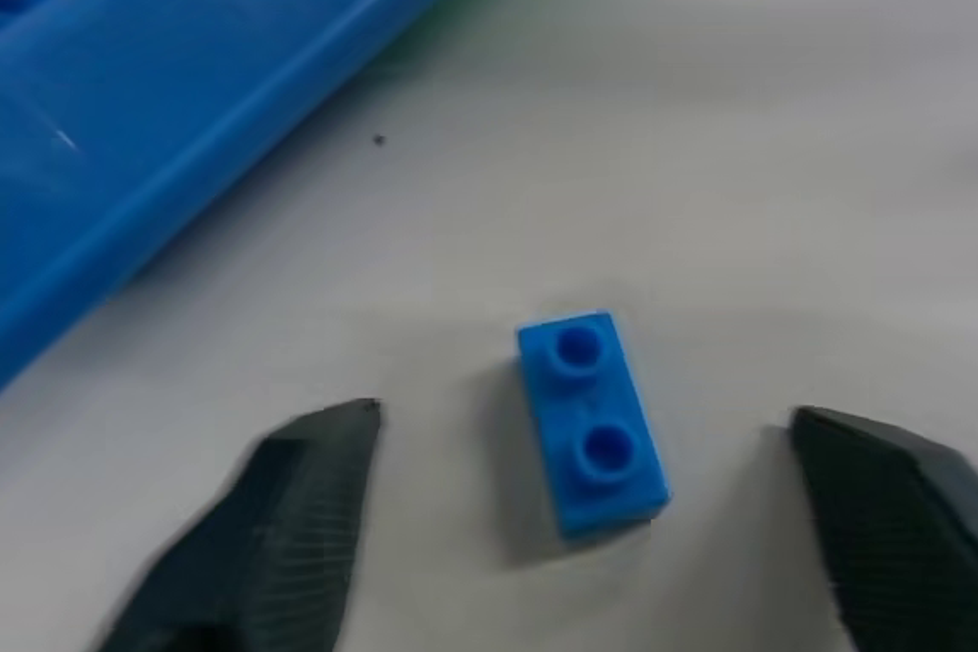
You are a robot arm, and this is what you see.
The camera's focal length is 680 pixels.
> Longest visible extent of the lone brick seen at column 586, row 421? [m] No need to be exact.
I'd say 0.03 metres.
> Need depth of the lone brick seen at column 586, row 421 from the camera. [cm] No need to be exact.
Roughly 10 centimetres from the viewpoint.
